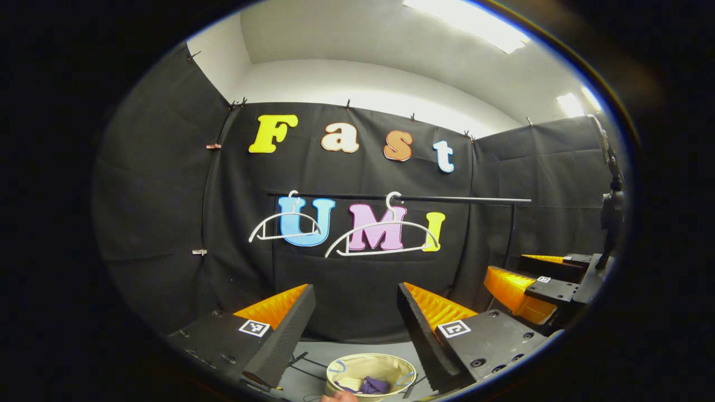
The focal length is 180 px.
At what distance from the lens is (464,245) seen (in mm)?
670

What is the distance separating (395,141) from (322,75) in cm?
71.4

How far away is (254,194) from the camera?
27.77 inches

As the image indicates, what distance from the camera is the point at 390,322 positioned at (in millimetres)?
658

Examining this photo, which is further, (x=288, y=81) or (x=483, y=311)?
(x=288, y=81)

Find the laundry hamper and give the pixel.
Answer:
[341, 370]

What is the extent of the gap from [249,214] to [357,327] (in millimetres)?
777

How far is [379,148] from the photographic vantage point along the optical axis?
792mm

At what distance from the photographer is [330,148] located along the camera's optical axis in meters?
0.759

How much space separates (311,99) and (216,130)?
575mm

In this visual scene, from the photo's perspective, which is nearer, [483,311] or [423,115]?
[483,311]

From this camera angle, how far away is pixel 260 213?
70.4 cm

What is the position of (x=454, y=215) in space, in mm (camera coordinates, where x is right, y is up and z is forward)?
(420, -62, 687)

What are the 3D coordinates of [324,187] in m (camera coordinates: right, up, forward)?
(-0.138, 0.076, 0.749)

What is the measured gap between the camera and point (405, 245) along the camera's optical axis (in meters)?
0.669

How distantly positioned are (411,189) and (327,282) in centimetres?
58.7

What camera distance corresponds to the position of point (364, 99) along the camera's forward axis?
86.1 centimetres

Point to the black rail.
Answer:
(458,199)

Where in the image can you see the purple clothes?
(373, 384)
